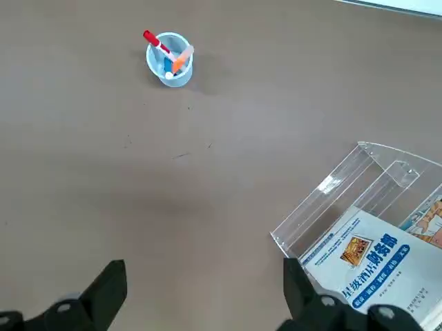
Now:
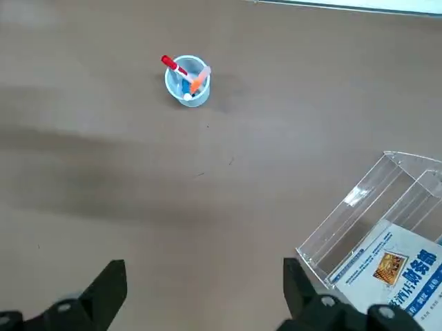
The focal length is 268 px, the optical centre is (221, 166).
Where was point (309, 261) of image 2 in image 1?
[281, 244]
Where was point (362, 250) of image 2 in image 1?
[331, 235]
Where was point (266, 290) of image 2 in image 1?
[239, 271]
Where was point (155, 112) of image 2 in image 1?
[134, 89]
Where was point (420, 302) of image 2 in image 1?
[380, 281]
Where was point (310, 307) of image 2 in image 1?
on the gripper
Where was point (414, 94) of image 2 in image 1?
[389, 88]
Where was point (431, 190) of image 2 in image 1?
[398, 180]
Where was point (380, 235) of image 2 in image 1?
[349, 221]
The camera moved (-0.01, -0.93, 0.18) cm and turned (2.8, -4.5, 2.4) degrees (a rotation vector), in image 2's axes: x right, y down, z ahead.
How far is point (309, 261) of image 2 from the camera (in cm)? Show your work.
In image 1: (281, 244)
Lens distortion: small
Without the rotation = (281, 244) rotated by (-2.8, 4.5, -2.4) degrees = (308, 257)
Shift in y = 257 − 261 = -4 px, too small to triangulate
Depth ≈ 63.9 cm
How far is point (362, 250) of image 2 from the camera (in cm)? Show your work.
In image 1: (331, 235)
Lens distortion: small
Without the rotation = (331, 235) rotated by (-2.8, 4.5, -2.4) degrees = (361, 247)
Shift in y = 247 − 250 = -3 px, too small to triangulate
Depth ≈ 54.1 cm
